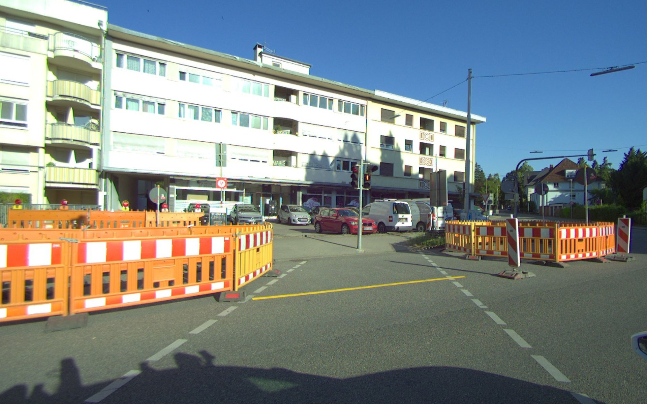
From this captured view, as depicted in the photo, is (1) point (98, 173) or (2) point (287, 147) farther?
(2) point (287, 147)

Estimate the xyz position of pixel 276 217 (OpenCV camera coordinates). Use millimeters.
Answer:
(-4382, 1118, 29268)

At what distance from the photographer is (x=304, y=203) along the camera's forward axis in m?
30.6

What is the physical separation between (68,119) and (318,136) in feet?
61.9

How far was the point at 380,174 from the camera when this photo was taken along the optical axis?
3518 centimetres

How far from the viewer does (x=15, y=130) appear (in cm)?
2038

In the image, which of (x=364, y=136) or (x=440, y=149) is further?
(x=440, y=149)

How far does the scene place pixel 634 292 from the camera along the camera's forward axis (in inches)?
230

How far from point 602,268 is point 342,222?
10.4m

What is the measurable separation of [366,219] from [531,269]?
957cm

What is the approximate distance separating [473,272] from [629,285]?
274 centimetres

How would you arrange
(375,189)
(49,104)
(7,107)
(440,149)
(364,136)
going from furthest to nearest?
(440,149), (375,189), (364,136), (49,104), (7,107)

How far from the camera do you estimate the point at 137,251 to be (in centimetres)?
475

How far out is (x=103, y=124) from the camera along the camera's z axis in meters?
22.7

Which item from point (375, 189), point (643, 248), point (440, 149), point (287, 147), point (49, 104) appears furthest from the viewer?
point (440, 149)

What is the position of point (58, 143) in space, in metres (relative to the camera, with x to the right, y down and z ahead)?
(-17.69, -3.84, 21.91)

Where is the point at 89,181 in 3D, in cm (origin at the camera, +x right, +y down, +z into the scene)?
(-1604, -152, 2252)

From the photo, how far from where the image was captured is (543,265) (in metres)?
8.82

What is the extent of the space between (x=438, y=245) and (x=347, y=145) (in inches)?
858

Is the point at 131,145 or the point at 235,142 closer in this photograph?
the point at 131,145

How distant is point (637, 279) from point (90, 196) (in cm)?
3143

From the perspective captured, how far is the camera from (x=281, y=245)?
39.4 ft

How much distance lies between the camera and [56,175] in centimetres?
2083
